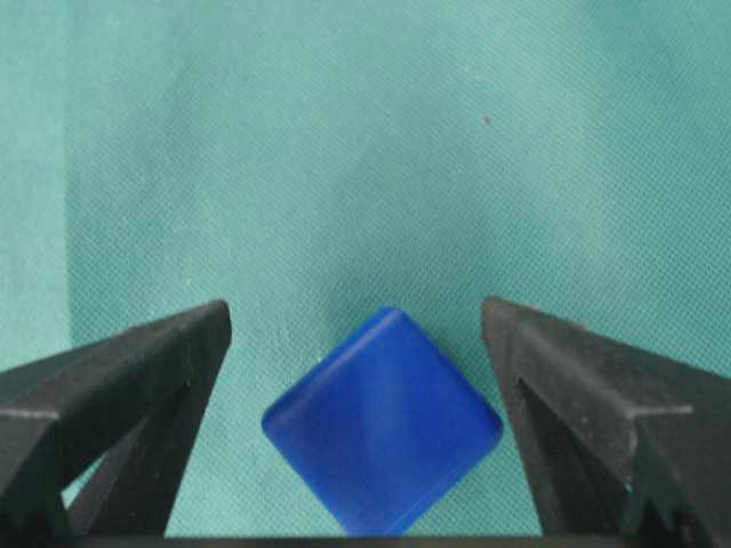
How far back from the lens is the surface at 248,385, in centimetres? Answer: 19.6
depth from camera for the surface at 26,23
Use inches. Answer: 8.4
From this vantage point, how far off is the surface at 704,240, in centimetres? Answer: 18.9
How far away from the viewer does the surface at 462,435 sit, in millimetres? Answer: 156
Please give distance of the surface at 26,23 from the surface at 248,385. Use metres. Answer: 0.122
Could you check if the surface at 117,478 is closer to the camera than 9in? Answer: yes
